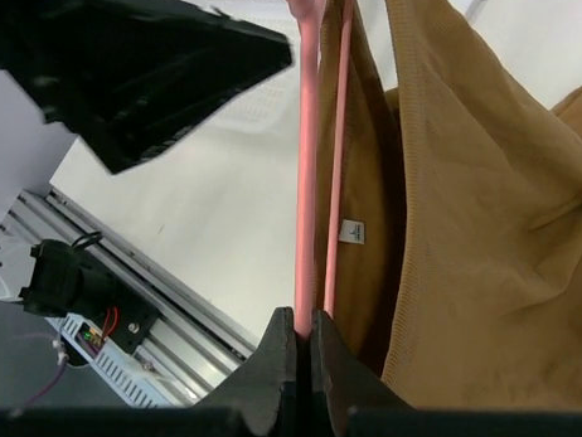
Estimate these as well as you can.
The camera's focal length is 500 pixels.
Q1. Find how much deeper the surface at [273, 277] is than the surface at [149, 112] in this image. Roughly is fine.
A1. I'd say 40 cm.

Q2. Checking: how far is the surface at [218, 294] from my camera right now? Roughly is fine.
A2. Around 62 cm.

Q3. Taking depth into account, what's the distance between the surface at [68, 30] and the surface at [156, 121]? Roughly is fine.
A3. ~4 cm

Q4. I'm trying to tell which is farther from the camera, the surface at [537, 418] or the surface at [68, 30].
A4. the surface at [68, 30]

Q5. What is the depth value of the surface at [156, 121]? Roughly is fine.
A5. Close to 20 cm.

Q6. Depth reading at the surface at [153, 58]? Roughly is fine.
A6. It's about 18 cm away.

Q7. Using depth, how far is the surface at [149, 112] from the surface at [153, 58]? Roughly is fine.
A7. Best guess: 2 cm.

